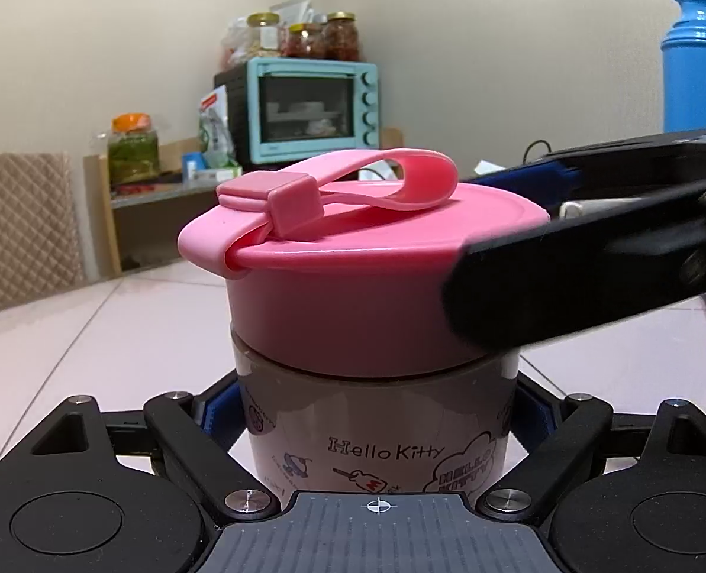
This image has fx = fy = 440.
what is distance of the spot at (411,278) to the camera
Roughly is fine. 3 inches
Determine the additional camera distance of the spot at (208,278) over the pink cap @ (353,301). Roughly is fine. 17 inches
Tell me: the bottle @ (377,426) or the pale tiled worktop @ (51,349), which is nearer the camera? the bottle
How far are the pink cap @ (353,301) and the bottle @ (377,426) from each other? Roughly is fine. 1 inch
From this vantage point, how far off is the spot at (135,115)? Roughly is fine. 40 inches
